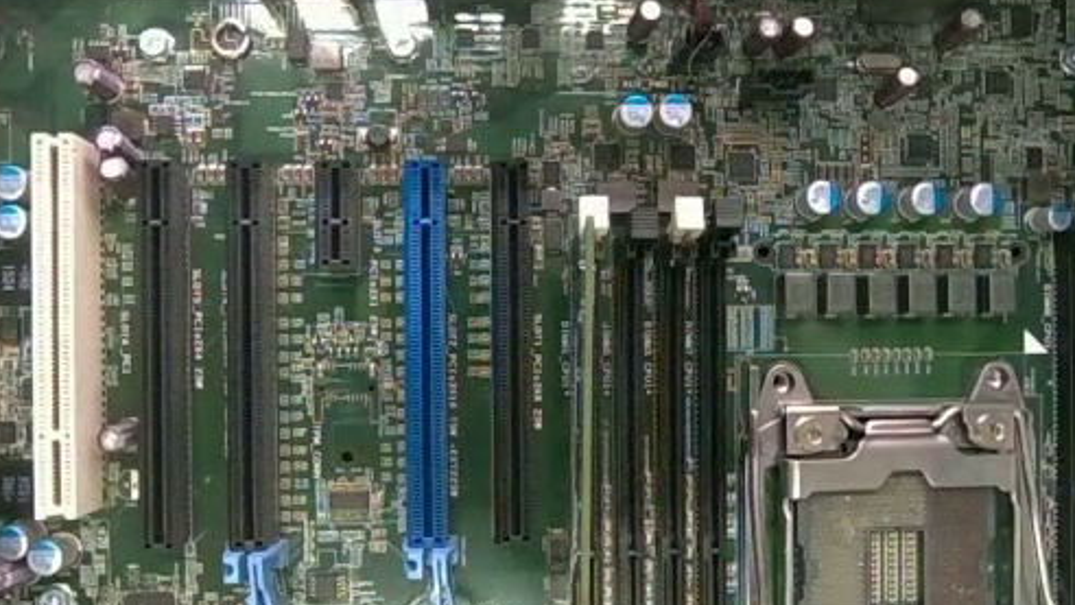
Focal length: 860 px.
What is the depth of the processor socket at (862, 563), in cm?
22.5
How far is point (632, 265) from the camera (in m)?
0.21
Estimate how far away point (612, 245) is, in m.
0.21
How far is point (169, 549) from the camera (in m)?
0.20
